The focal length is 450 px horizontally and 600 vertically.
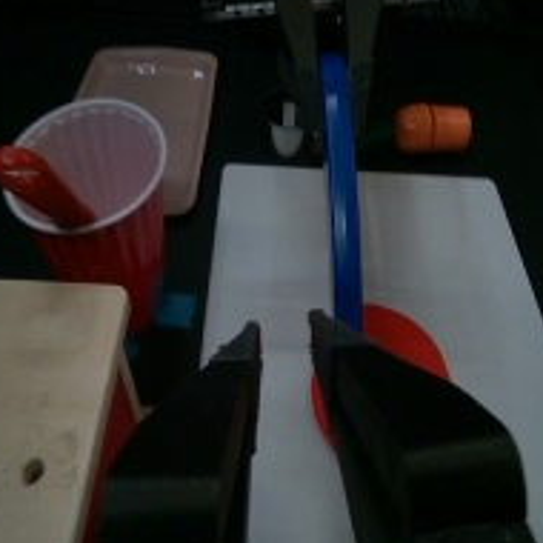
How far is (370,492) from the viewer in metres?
0.11

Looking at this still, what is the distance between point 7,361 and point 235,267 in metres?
0.20

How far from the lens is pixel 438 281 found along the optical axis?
0.37 m

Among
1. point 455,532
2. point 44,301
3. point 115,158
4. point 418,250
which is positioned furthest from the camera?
point 418,250

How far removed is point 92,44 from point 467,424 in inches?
22.50

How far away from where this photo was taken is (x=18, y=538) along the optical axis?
0.542ft

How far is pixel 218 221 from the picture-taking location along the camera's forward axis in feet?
1.30

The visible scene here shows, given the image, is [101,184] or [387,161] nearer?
[101,184]

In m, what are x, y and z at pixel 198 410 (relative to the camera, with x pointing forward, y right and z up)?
(0.091, -0.015, -0.021)

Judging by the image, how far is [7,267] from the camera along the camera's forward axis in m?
0.36

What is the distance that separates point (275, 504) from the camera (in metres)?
0.28

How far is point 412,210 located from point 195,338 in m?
0.22

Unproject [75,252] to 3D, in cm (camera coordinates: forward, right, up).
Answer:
(25.8, -11.4, 0.8)

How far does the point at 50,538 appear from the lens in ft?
0.54

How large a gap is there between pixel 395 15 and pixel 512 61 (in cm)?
15.6

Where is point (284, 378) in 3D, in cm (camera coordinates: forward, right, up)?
(32.1, 0.9, -5.8)

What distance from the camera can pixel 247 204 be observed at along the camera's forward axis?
0.41 meters

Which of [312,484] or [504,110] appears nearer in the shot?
[312,484]

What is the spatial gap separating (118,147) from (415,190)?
0.27m

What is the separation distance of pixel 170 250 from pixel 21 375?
187mm

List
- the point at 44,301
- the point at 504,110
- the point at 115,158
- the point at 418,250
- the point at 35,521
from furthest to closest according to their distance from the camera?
the point at 504,110
the point at 418,250
the point at 115,158
the point at 44,301
the point at 35,521

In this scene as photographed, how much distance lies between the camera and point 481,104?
514mm

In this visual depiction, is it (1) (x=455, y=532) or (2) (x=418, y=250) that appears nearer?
(1) (x=455, y=532)
